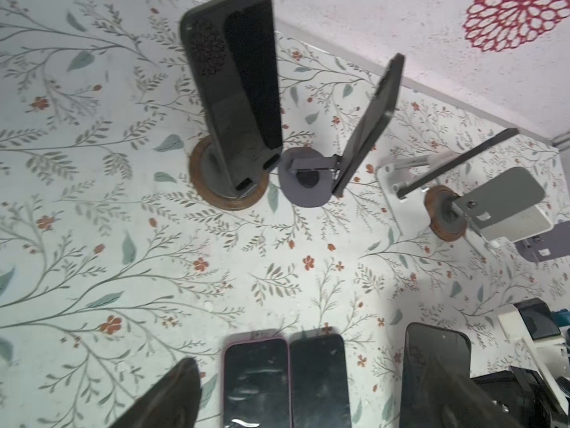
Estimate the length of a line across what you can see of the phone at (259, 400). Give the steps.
Real size: about 6.9 cm
Opposite edges: (223, 400), (290, 400)
Size in the image = 290 - 223 = 67 px
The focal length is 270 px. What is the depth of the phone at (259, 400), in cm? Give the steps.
Depth = focal length * real size / size in the image = 270 * 6.9 / 67 = 27.8 cm
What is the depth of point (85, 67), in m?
0.29
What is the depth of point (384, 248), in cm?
40.0
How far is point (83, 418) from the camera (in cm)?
22.8
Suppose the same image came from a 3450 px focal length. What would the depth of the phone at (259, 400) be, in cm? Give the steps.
Depth = focal length * real size / size in the image = 3450 * 6.9 / 67 = 355.3 cm
